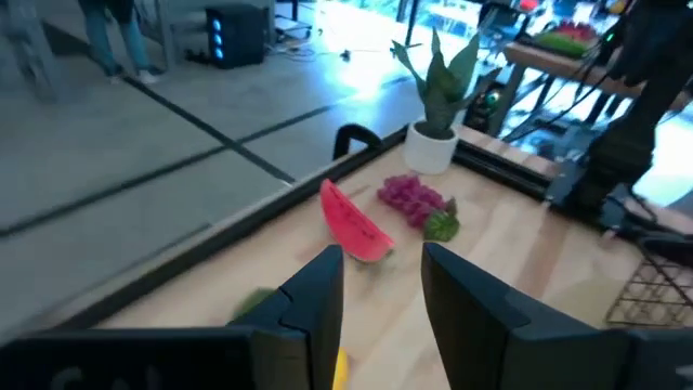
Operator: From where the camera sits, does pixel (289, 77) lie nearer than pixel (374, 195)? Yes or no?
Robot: no
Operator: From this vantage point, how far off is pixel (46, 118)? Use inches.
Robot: 89.9
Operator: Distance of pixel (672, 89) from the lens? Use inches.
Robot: 18.8
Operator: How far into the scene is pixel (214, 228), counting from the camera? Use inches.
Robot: 18.7
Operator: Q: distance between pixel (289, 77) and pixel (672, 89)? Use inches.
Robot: 131.8
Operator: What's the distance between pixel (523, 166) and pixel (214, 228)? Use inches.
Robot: 23.8
